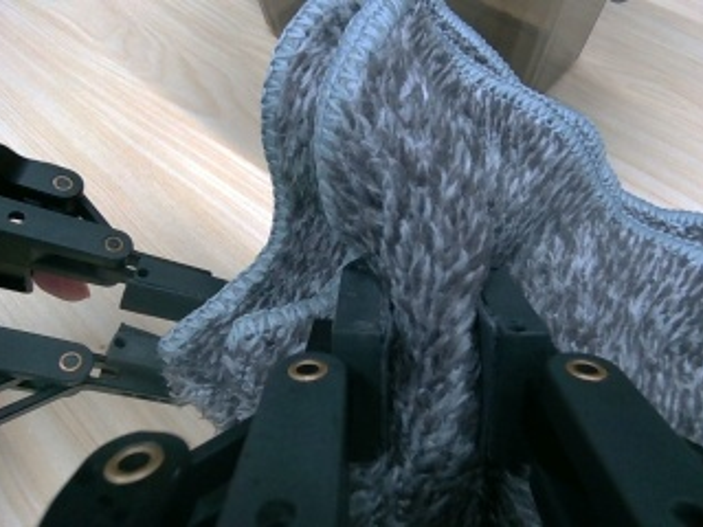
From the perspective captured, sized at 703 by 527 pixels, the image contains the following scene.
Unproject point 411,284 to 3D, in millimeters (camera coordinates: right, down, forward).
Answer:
(10, 4, 81)

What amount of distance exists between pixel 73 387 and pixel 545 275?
11.7 cm

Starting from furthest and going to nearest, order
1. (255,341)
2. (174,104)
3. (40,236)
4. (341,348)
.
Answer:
(174,104), (40,236), (255,341), (341,348)

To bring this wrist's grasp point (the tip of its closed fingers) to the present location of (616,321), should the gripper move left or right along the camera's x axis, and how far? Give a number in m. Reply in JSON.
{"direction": "right", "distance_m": 0.039}

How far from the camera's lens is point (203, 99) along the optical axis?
31.3 centimetres

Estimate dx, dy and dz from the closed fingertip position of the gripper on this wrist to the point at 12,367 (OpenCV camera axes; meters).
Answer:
(-0.094, 0.018, 0.003)

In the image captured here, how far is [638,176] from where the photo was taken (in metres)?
0.259

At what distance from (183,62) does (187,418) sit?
242 mm

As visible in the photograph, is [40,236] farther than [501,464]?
Yes

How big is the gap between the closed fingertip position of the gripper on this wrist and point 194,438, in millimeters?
143

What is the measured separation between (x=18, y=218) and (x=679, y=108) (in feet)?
1.118

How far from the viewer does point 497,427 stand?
0.076m

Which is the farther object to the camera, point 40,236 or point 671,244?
point 40,236

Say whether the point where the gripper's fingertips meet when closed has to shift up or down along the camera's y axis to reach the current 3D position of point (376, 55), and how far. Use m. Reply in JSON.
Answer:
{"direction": "up", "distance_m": 0.042}

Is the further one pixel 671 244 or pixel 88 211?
pixel 88 211

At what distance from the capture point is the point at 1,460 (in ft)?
0.688

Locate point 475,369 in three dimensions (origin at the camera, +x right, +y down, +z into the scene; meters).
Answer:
(0.021, 0.018, 0.079)

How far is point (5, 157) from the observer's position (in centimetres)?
13.6

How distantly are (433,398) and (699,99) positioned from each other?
1.044 ft

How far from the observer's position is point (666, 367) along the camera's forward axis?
92mm

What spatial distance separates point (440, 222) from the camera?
0.266ft

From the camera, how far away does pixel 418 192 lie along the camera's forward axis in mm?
82

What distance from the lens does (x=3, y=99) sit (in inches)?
12.78

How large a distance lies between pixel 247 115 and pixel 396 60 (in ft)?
0.782

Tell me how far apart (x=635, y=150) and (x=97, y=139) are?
323mm

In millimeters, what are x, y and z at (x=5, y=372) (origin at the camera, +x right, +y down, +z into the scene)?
(-79, 25, 114)

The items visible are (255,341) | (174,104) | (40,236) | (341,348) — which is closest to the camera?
(341,348)
